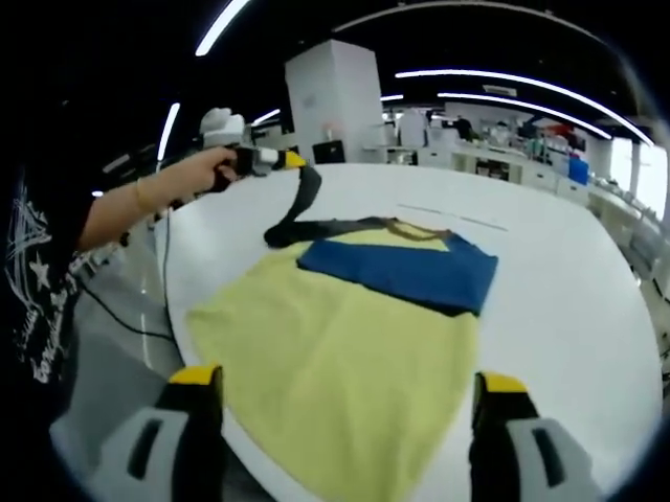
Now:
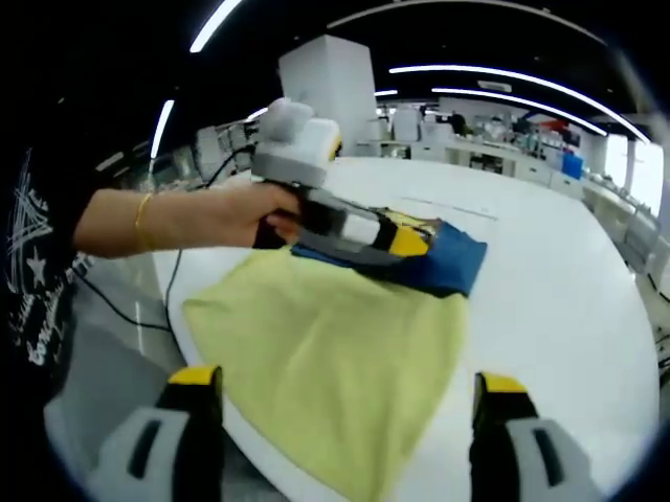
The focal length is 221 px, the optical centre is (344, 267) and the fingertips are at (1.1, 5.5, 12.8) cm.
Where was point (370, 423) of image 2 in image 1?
[379, 441]
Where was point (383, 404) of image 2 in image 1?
[392, 424]
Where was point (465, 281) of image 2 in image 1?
[475, 299]
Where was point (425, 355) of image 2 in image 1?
[435, 375]
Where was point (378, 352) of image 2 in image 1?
[387, 370]
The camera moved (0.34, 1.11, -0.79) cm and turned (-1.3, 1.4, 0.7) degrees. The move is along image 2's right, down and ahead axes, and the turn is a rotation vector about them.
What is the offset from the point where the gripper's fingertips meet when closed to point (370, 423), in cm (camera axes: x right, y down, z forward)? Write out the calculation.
In image 1: (379, 441)
Lens distortion: too large to triangulate
Estimated depth: about 14.5 cm
Right of the camera: about 2.1 cm
Down from the camera: about 12.6 cm
Offset = (right, down, depth) - fingertips = (2.1, 12.6, 14.5) - (1.1, 5.5, 12.8) = (1.0, 7.1, 1.7) cm
Would closing now pinch that exact spot? no
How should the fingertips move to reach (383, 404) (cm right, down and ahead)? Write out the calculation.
In image 1: (392, 424)
Lens distortion: too large to triangulate
Estimated depth: about 15.7 cm
Right of the camera: about 3.3 cm
Down from the camera: about 11.4 cm
Offset = (right, down, depth) - fingertips = (3.3, 11.4, 15.7) - (1.1, 5.5, 12.8) = (2.2, 5.9, 2.9) cm
Would closing now pinch that exact spot? no
